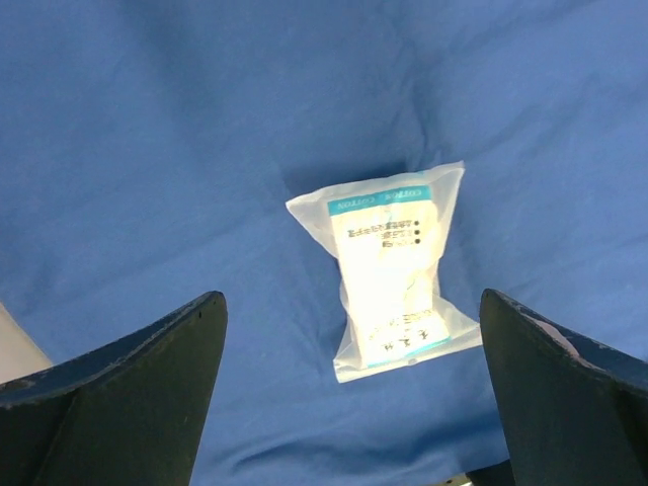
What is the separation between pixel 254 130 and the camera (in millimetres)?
258

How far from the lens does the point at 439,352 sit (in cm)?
32.5

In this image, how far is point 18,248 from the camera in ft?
0.914

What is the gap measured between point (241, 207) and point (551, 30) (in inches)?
8.41

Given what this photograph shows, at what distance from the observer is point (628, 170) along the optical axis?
29.5 cm

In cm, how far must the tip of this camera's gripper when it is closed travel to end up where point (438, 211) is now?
12.3

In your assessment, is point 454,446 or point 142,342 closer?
point 142,342

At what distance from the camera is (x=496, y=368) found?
125 mm

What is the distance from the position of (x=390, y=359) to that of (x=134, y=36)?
0.793 ft

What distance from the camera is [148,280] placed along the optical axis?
298mm

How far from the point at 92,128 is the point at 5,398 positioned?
0.217 meters

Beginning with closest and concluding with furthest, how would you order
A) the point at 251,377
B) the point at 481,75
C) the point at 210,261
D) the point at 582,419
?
the point at 582,419 < the point at 481,75 < the point at 210,261 < the point at 251,377

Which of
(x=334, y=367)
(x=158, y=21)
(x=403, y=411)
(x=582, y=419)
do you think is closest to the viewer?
(x=582, y=419)

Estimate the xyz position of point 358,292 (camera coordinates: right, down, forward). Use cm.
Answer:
(2.1, 2.9, 26.2)

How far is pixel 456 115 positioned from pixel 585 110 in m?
0.089

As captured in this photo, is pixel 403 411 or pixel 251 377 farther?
pixel 403 411

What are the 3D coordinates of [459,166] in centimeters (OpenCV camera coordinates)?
(7.8, -4.4, 24.7)

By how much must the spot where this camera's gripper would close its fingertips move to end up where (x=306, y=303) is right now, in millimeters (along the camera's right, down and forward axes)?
(-22, 25, 172)

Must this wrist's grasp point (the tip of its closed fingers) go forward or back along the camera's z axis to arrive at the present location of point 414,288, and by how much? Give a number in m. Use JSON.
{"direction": "forward", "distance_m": 0.119}

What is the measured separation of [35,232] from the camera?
0.902 feet

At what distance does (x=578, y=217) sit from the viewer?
30.9 cm

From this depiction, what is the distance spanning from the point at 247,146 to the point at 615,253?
0.955ft

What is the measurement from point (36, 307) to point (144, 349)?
0.253 m

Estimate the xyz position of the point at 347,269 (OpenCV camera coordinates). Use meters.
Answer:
(0.014, 0.016, 0.254)

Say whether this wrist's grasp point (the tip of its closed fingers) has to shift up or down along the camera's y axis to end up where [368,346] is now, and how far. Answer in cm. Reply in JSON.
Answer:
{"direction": "down", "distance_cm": 4.9}

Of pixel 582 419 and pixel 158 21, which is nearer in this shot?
pixel 582 419

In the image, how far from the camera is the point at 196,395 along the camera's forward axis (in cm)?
12.2
